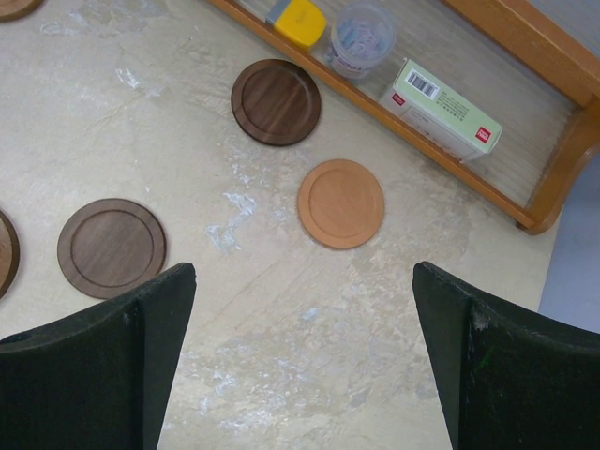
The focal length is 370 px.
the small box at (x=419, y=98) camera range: 34 centimeters.
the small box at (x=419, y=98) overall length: 11 centimeters.
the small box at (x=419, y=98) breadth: 5 centimeters.
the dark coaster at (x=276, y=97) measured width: 9 centimeters.
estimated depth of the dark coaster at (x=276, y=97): 37 centimeters.
